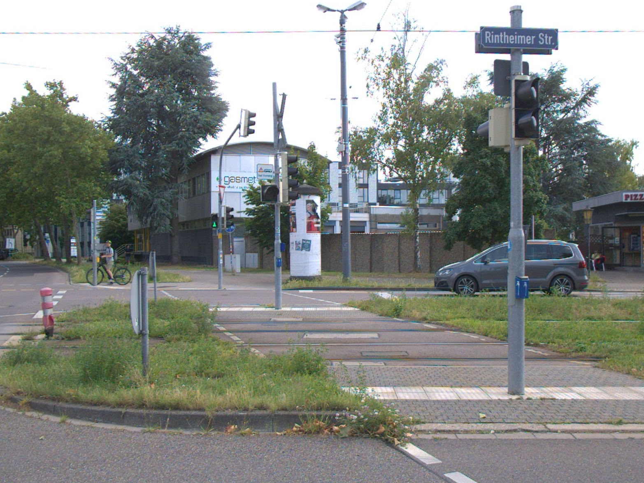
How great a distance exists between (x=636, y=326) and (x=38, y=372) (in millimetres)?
9616

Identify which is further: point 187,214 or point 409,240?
point 187,214

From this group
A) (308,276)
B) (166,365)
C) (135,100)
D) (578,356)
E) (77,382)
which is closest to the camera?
(77,382)

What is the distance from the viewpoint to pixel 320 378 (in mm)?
6714

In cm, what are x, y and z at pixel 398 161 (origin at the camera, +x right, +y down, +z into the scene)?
(402, -404, 3483)

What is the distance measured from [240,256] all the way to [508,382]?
34.8 m

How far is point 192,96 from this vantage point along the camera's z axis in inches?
2050

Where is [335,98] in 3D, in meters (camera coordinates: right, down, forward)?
(0.54, -5.38, 26.23)

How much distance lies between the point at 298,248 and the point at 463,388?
2375 centimetres

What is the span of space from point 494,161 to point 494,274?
11.3 metres

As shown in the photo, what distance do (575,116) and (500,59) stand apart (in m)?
54.8

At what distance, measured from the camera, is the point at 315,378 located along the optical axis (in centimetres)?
668

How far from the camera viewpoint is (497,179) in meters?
33.5

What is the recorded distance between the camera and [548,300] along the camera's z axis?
14.3m

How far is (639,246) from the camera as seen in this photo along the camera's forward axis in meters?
36.3

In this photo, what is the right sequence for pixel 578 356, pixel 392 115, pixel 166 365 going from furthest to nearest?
pixel 392 115
pixel 578 356
pixel 166 365

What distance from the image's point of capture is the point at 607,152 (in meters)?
56.5

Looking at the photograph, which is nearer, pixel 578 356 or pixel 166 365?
pixel 166 365

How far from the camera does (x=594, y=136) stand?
56.8 m

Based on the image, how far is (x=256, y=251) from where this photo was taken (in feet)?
158

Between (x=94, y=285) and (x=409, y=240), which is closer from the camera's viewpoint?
(x=94, y=285)

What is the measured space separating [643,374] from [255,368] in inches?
171

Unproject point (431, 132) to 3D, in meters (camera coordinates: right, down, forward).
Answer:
(5.87, -5.61, 35.65)
